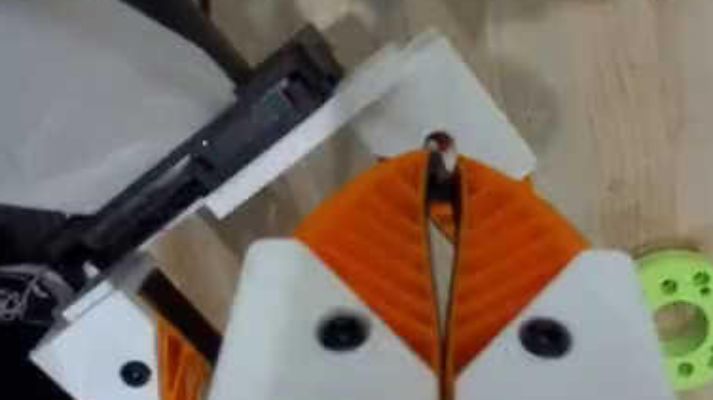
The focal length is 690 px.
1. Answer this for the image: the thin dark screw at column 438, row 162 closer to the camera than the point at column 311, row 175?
yep
